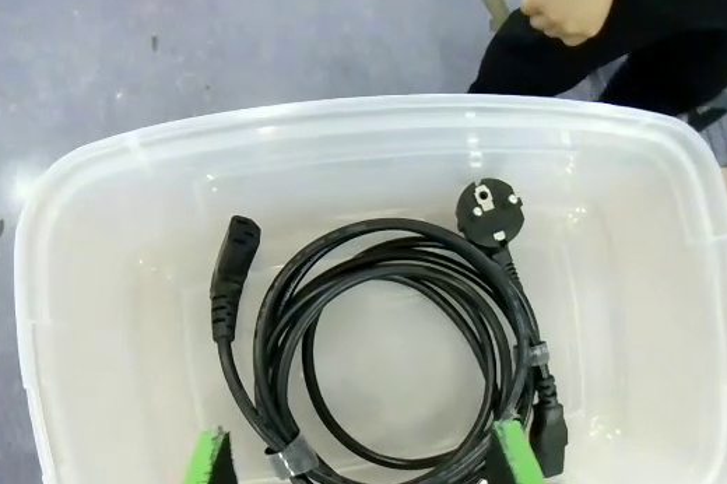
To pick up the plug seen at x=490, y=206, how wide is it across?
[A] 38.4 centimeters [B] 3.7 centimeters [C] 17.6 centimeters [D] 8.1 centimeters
B
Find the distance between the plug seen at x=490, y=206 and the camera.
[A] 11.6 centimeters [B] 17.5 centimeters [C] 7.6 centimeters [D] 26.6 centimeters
D
